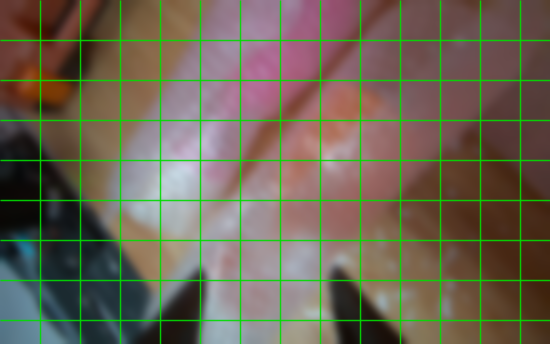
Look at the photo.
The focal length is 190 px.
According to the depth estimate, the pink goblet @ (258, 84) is 142mm from the camera.
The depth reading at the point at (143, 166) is 144mm.
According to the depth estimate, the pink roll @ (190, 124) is 140mm from the camera.
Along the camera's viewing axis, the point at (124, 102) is 246mm out.
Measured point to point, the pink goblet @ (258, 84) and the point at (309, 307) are 207mm apart.
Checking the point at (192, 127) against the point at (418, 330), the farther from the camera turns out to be the point at (418, 330).
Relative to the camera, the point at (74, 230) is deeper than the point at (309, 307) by 43mm.
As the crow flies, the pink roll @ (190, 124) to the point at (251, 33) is 73mm.
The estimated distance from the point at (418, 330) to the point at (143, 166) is 280mm.
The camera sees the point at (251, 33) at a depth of 133mm.
